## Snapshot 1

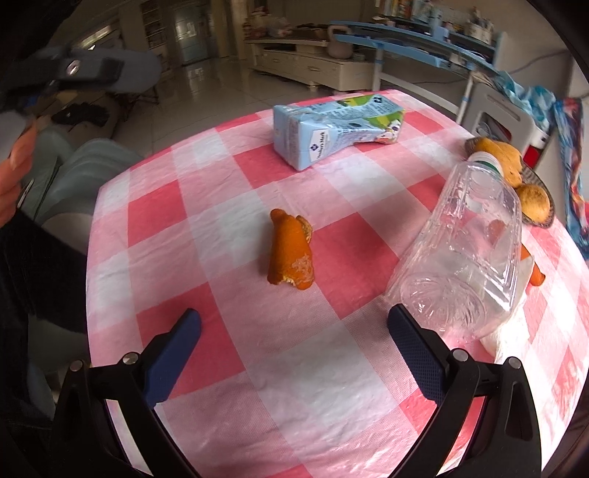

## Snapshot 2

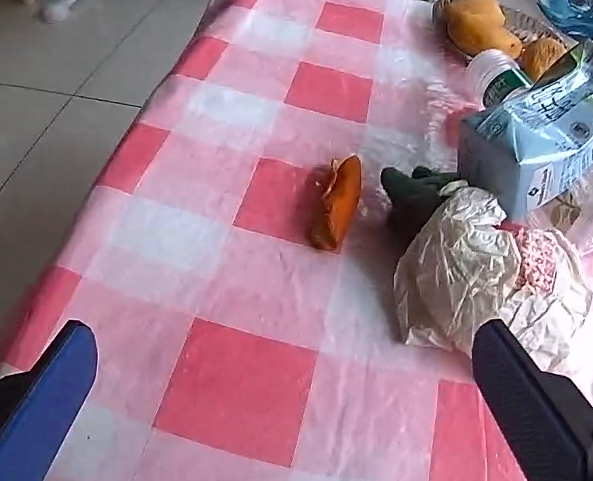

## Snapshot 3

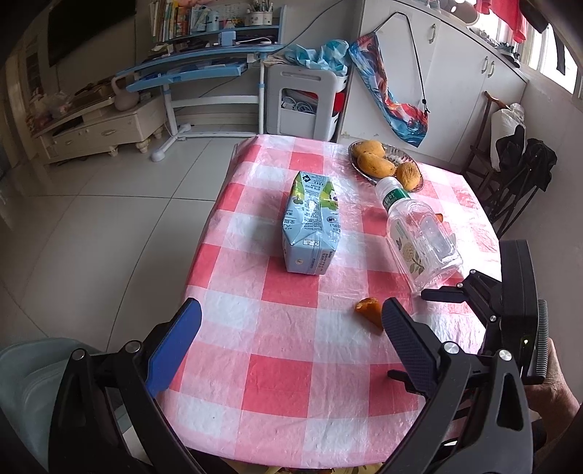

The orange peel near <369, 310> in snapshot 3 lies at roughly 20 cm from the camera.
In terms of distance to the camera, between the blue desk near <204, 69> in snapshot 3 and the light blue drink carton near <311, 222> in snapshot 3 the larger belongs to the blue desk.
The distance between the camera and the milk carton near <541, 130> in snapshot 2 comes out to 20 cm.
